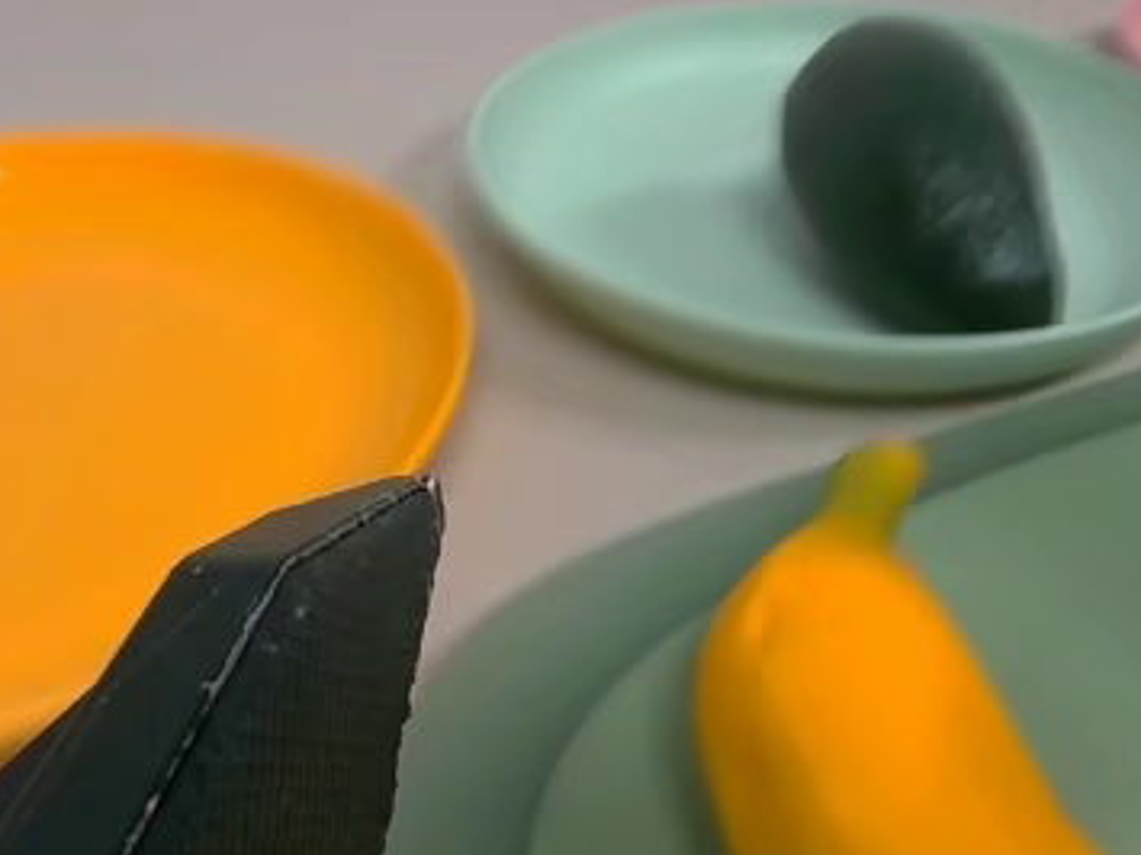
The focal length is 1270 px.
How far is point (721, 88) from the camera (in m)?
0.375
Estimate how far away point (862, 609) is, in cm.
17.0
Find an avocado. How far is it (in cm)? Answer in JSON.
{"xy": [907, 152], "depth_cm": 27.3}
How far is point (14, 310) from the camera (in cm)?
27.0
